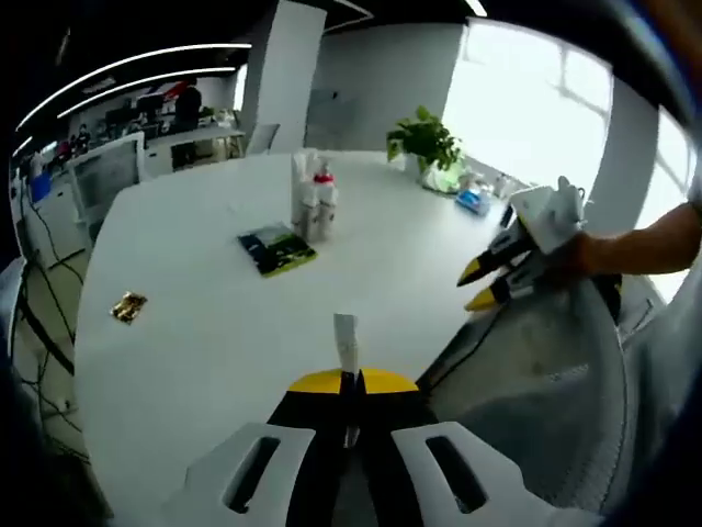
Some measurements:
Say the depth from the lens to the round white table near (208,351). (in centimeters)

About 24.3 centimeters

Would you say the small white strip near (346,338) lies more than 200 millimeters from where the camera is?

No

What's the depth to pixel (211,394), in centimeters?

About 20.0 centimeters

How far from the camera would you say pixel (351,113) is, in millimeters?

About 2729 millimeters

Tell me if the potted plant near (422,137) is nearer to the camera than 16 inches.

No

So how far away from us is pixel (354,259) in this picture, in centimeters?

About 45.2 centimeters

